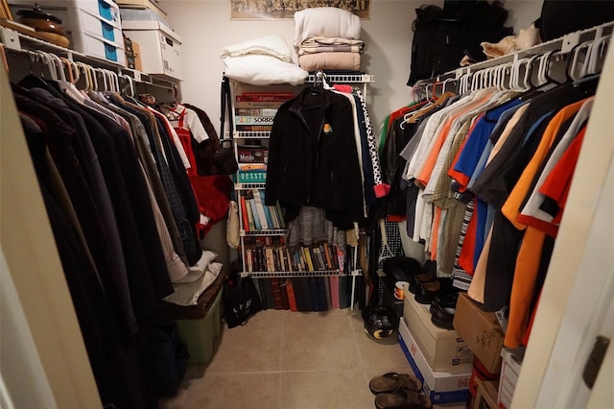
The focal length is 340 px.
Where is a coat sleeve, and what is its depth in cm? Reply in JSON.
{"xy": [274, 157], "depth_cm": 194.7}
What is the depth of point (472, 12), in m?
1.846
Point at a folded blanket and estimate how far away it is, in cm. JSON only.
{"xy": [263, 70], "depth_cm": 182.8}
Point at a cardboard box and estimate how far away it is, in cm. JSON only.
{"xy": [436, 339], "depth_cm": 158.7}
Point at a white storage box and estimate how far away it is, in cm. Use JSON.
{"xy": [431, 377], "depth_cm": 161.8}
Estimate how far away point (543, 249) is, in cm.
106.3
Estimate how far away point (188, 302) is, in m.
1.729
